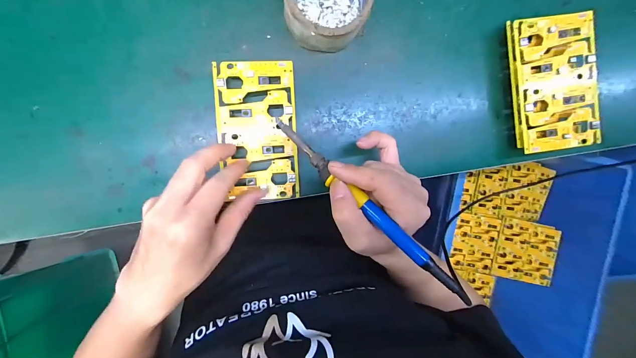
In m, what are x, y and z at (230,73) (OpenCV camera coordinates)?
(-0.087, -0.106, 0.285)

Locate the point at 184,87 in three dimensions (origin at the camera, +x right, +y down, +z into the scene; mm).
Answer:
(-141, -96, 300)

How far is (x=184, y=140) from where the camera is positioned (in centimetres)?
30.1

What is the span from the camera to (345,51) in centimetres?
31.4

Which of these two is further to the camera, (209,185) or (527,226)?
(527,226)

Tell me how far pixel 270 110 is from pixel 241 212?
10.8 cm

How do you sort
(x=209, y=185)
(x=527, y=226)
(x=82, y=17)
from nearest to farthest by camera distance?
(x=209, y=185)
(x=82, y=17)
(x=527, y=226)

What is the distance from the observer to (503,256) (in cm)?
69.3

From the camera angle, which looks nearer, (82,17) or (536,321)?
(82,17)

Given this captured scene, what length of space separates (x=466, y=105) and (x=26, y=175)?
47.9 centimetres

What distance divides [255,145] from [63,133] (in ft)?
0.631

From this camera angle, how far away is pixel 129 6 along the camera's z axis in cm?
28.7

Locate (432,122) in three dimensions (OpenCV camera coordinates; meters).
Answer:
(0.132, -0.066, 0.331)

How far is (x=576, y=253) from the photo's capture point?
32.09 inches

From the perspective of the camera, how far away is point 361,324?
30.2 cm

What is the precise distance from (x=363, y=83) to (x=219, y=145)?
0.563 feet

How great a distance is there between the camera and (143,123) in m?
0.300

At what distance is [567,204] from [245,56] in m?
0.949

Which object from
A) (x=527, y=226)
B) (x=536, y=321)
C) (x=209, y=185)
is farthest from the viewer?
(x=536, y=321)

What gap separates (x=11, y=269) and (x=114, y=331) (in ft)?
3.514

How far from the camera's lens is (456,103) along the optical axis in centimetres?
33.3

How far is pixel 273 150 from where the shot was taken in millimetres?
297

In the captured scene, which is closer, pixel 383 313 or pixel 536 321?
pixel 383 313
